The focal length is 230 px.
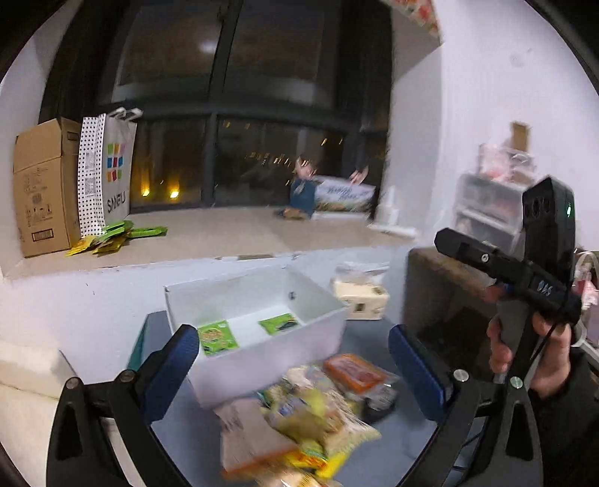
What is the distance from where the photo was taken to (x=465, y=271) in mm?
622

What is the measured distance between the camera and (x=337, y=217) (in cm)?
95.7

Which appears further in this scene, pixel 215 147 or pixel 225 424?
pixel 215 147

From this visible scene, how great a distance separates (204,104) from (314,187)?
1.946 feet

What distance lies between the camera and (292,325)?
0.502 m

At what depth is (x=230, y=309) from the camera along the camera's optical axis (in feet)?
1.595

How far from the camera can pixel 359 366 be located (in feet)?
1.136

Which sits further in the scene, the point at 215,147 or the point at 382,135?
the point at 382,135

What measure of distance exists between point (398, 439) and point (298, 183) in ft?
3.210

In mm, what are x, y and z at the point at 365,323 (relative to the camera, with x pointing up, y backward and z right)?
(-158, -538, 175)

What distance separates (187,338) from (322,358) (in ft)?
1.222

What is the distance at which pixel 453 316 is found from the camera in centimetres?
113.9

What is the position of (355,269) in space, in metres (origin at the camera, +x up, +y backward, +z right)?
(-0.023, -0.515, 0.138)

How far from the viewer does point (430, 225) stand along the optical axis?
776 millimetres

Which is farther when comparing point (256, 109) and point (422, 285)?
point (422, 285)

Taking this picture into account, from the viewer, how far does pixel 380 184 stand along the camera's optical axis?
996mm

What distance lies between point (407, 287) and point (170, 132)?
1.187 metres
